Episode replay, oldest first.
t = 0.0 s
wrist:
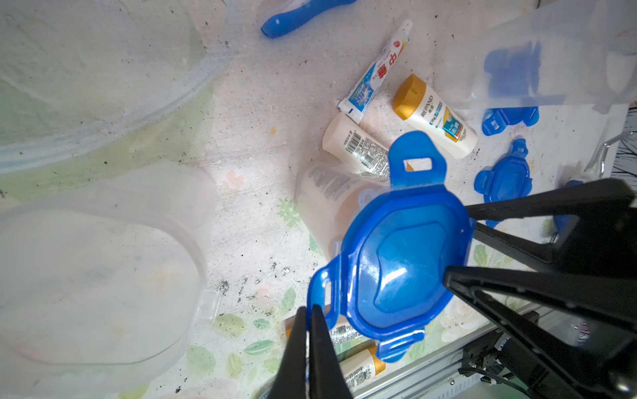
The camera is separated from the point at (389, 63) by 9 inches.
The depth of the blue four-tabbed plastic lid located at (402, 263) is 5 inches.
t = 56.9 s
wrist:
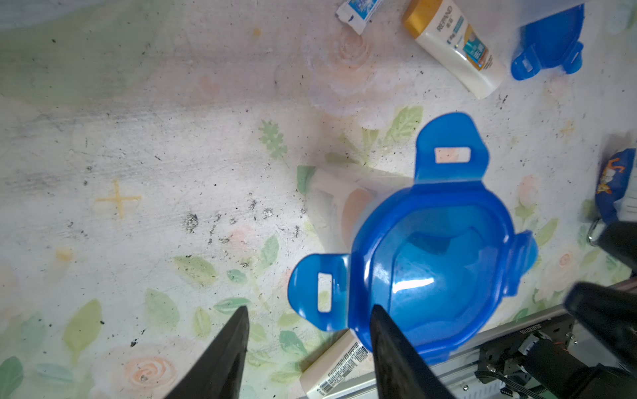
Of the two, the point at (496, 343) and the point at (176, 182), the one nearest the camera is the point at (176, 182).
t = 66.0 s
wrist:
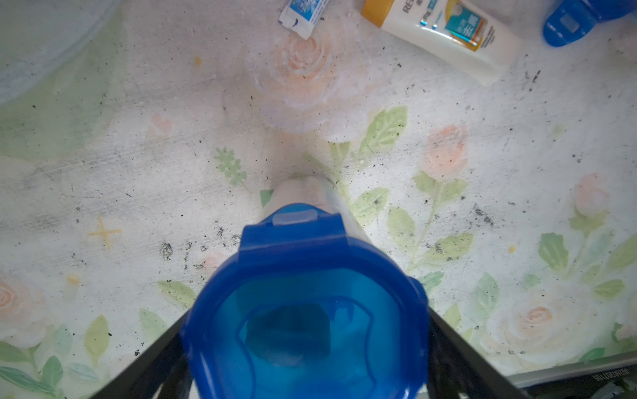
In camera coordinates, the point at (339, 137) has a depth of 8 inches.
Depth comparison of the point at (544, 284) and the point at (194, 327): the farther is the point at (544, 284).
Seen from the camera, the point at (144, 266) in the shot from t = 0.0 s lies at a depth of 8 inches.
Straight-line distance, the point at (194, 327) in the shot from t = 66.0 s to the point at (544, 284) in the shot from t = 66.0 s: 14 inches.
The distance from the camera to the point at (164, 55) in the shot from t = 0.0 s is 7 inches.
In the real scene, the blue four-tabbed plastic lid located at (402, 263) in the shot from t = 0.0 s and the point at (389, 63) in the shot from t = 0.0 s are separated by 8 inches, point to point.
